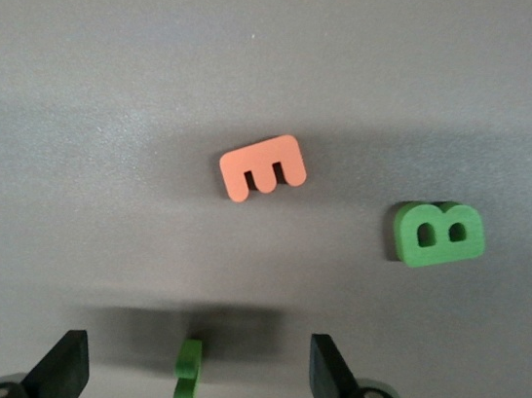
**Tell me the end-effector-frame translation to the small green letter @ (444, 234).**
right by 0.098 m, up by 0.054 m and back by 0.011 m

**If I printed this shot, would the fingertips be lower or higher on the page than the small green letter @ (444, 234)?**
lower

